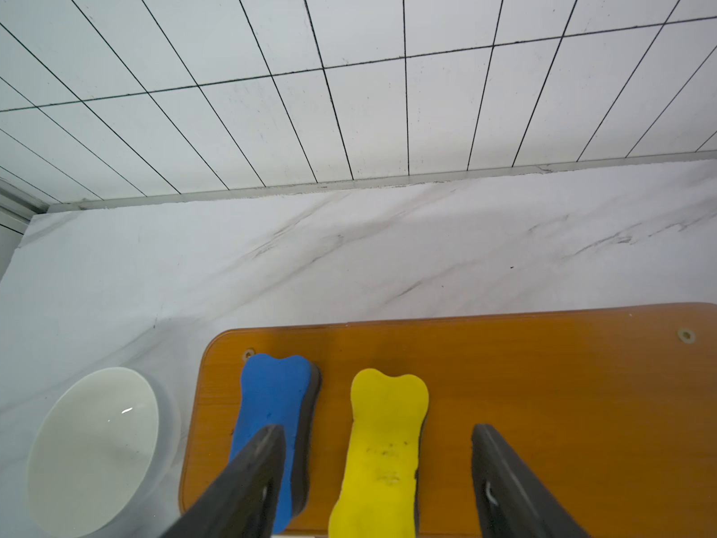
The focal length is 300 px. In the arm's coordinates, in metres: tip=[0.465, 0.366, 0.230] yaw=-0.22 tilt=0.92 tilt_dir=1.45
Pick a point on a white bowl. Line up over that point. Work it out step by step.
White bowl: pixel (97, 440)
Going straight down, the gripper lands at: (407, 431)
Gap right in the picture: about -0.318 m
Gap up in the picture: about -0.010 m
Picture right, in the arm's axes = (cos(yaw), sin(yaw)) = (cos(-0.22), sin(-0.22)) = (0.976, -0.218)
Picture up, in the arm's axes = (-sin(yaw), cos(yaw)) = (0.218, 0.976)
Move = gap right * picture right + gap up * picture up = -0.318 * (0.976, -0.218) + (-0.010) * (0.218, 0.976) = (-0.313, 0.060) m
Target = tip + move = (0.465, 0.366) + (-0.313, 0.060) = (0.152, 0.426) m
Distance to move = sqrt((-0.313)^2 + 0.060^2) = 0.319 m
Lined up to begin with (within 0.02 m)? 0.319 >= 0.02, so no
